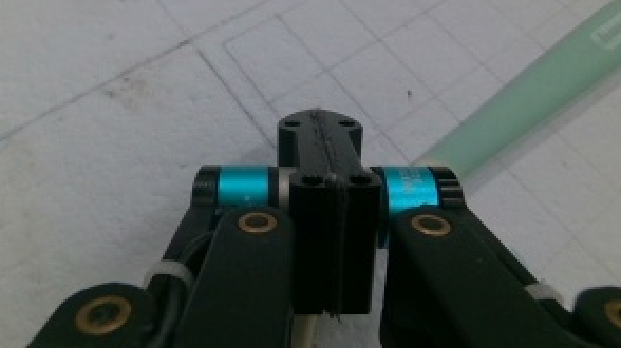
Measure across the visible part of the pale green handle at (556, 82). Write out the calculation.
Real size ≈ 1.5 cm
Edges: (538, 57), (569, 99)
Apparent size = sqrt((569 - 538)^2 + (99 - 57)^2) = 52 px
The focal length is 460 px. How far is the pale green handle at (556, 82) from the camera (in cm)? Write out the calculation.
Distance = focal length * real size / apparent size = 460 * 1.5 / 52 = 13.3 cm
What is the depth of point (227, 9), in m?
0.140
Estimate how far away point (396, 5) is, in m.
0.143
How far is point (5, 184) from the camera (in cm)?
11.1
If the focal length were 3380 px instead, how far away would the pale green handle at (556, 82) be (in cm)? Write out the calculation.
Distance = focal length * real size / apparent size = 3380 * 1.5 / 52 = 97.5 cm
